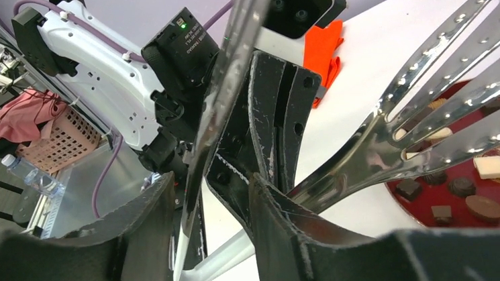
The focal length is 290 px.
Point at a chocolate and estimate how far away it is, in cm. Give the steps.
Position in the image: (483, 208)
Edges: (479, 219), (486, 198)
Size in pixels = sqrt((486 - 479)**2 + (219 - 198)**2) = 22 px
Actual size ~ 2.8 cm
Depth = focal length * actual size / size in pixels = 290 * 2.8 / 22 = 36.9 cm
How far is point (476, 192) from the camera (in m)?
0.38
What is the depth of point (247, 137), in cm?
20.0
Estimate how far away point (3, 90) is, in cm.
79.3
